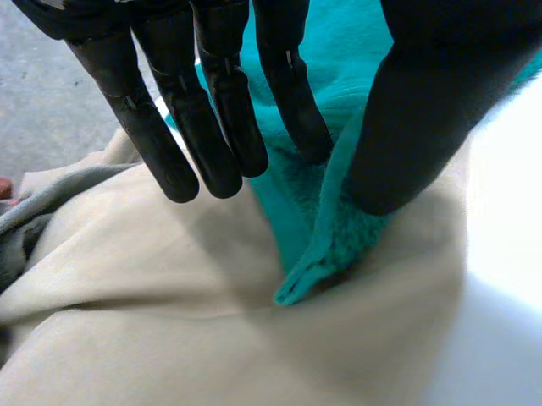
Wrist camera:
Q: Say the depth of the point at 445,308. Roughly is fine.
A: About 12 centimetres.
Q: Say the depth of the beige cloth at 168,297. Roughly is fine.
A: About 14 centimetres.
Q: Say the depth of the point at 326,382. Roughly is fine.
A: About 11 centimetres.
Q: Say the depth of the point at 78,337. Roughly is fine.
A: About 13 centimetres.
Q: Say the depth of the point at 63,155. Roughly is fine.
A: About 54 centimetres.
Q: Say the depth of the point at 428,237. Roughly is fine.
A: About 13 centimetres.
